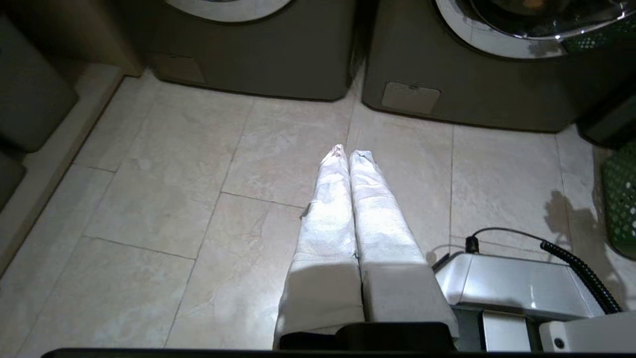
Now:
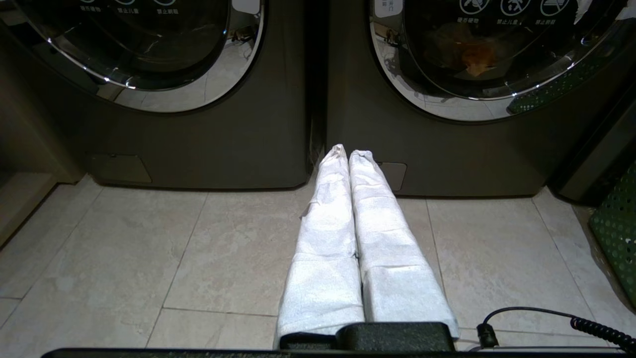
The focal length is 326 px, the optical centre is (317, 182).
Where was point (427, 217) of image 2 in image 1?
[450, 141]
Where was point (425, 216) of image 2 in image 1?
[448, 140]
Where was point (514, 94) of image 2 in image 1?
[557, 37]
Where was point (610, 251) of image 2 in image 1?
[609, 192]
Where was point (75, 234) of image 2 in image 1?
[145, 124]
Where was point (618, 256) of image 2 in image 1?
[614, 198]
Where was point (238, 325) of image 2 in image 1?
[279, 212]
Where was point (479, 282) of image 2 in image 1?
[482, 203]
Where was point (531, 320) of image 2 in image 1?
[516, 239]
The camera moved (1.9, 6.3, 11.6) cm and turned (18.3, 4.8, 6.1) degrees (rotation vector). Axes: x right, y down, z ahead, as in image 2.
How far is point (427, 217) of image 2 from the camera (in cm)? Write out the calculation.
Match in image 1: (450, 141)
Lens distortion: small
Corrected for the turn = (450, 141) rotated by (-18.3, -4.8, -6.1) degrees = (420, 233)
Shift in y = 233 - 217 = 16 px
Pixels from centre = 233 - 182 = 51 px
Depth = (focal length · move down - pixels from centre · move ahead) / shift = (326 · 6.3 - 51 · 11.6) / 16 = (2053.8 - 591.6) / 16 = 1462.2 / 16 = 91.4 cm
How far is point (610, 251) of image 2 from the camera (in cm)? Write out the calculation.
Match in image 1: (609, 192)
Lens distortion: small
Corrected for the turn = (609, 192) rotated by (-18.3, -4.8, -6.1) degrees = (580, 266)
Shift in x = 580 - 610 = -30 px
Pixels from centre = 580 - 317 = 263 px
Depth = (focal length · move right - pixels from centre · move ahead) / shift = (326 · 1.9 - 263 · 11.6) / (-30) = (619.4 - 3050.8) / (-30) = -2431.4 / (-30) = 81.0 cm
